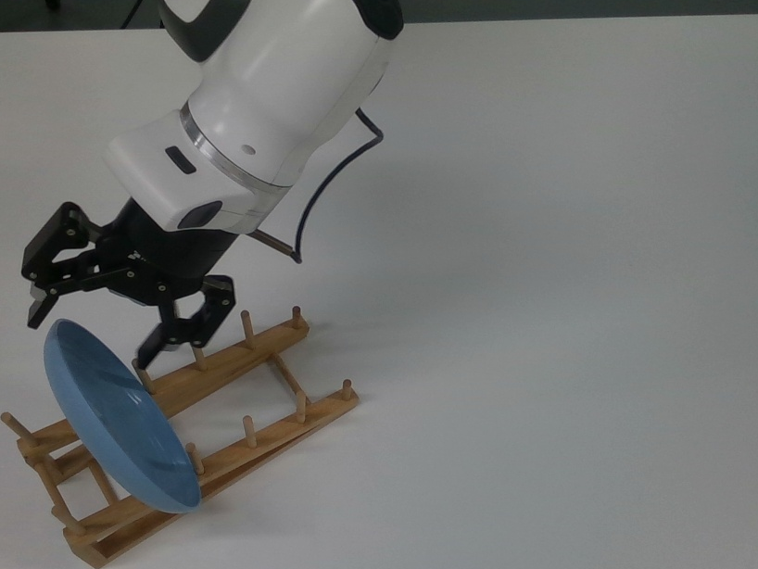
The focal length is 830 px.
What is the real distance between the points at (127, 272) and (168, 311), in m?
0.049
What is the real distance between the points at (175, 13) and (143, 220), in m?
0.133
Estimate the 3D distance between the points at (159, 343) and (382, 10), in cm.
30.8
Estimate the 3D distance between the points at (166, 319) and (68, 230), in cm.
10.2
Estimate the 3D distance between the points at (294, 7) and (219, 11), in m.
0.058
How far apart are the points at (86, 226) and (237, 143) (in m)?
0.135
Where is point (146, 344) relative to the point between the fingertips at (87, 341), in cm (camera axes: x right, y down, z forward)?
4.3, 0.2, 1.6
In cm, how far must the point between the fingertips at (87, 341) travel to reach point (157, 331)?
5.5
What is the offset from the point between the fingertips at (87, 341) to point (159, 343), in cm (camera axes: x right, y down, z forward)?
5.6, 0.1, 0.1
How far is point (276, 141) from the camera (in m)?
0.509
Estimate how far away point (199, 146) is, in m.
0.512
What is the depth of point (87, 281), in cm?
58.5
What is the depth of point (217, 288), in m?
0.627
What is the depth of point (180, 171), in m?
0.494
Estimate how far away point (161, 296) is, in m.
0.604
